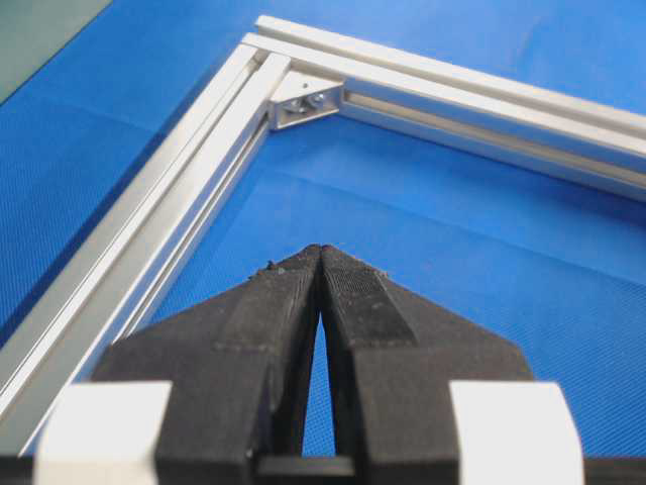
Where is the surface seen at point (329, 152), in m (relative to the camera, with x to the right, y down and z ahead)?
(0.008, -0.040, 0.301)

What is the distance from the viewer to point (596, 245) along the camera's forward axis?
275 mm

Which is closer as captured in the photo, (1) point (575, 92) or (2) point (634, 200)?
(2) point (634, 200)

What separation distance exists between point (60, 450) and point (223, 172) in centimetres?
21.2

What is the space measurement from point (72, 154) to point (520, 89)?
205mm

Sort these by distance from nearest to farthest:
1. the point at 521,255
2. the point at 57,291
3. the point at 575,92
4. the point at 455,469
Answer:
the point at 455,469 < the point at 57,291 < the point at 521,255 < the point at 575,92

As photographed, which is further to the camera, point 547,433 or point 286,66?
point 286,66

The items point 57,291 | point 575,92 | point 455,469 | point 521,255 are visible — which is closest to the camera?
point 455,469

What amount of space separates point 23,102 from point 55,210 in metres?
0.075

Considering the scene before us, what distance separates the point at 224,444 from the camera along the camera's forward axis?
6.3 centimetres

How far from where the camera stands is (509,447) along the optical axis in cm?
6.4

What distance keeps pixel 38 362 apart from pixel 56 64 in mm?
183

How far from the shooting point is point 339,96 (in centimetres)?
30.1

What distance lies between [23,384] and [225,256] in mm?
89

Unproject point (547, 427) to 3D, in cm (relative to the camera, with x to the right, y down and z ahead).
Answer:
(2.4, 1.9, 6.6)

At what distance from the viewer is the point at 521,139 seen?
0.960ft

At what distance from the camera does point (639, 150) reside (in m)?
0.267

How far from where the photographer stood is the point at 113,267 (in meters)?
0.235

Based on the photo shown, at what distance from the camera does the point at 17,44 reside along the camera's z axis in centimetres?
33.3

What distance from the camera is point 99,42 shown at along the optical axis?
0.345m

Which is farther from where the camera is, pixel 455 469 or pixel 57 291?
pixel 57 291

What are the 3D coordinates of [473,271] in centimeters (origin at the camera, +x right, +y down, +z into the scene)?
(6.6, 1.4, 26.3)

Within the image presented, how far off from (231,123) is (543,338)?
154mm
